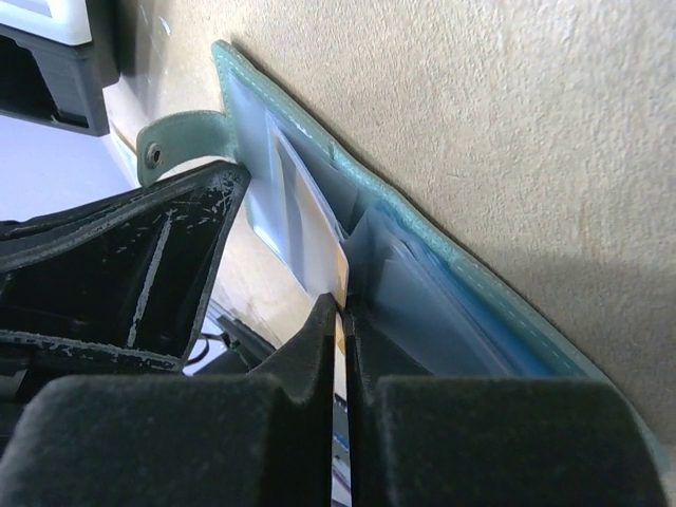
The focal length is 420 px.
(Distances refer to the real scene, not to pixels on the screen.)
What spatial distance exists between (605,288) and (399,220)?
1.88 inches

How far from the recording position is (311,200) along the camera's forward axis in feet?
0.439

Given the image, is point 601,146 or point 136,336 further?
point 136,336

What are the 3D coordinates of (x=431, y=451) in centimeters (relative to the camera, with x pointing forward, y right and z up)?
(3.1, 0.6, -1.4)

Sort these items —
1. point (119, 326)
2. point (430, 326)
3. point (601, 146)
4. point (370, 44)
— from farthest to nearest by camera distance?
point (119, 326), point (430, 326), point (370, 44), point (601, 146)

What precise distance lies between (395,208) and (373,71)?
3.2cm

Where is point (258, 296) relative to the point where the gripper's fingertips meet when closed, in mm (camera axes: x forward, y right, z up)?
(170, -66, -13)

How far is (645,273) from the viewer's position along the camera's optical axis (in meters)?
0.066

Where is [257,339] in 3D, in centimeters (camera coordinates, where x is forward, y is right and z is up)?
(43.0, -9.1, -8.3)

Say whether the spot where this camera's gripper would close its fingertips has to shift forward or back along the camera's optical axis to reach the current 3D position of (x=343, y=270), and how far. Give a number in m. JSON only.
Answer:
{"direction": "back", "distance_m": 0.020}

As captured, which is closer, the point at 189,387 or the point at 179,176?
the point at 189,387

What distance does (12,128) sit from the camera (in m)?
0.538

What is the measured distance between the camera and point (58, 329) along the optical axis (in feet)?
0.437

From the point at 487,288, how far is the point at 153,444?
0.078 meters

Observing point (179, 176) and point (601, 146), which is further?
point (179, 176)

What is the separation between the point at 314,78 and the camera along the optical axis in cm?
10.8

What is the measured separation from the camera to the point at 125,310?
14.9cm

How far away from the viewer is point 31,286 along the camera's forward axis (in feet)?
0.425

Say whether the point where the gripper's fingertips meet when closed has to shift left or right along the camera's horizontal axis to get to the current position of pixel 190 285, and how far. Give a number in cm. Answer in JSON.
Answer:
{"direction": "left", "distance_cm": 6.0}

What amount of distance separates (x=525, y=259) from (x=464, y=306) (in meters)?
0.020

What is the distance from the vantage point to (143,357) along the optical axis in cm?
15.2

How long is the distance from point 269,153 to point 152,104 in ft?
0.488

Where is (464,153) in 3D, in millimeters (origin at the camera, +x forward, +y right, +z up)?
(83, 24, 21)

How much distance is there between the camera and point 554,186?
71 millimetres

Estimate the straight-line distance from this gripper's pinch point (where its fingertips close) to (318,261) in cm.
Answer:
1.8

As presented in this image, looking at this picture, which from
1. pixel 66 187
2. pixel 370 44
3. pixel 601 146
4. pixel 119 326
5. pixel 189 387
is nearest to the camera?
pixel 189 387

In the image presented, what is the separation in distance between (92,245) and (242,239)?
12.6 cm
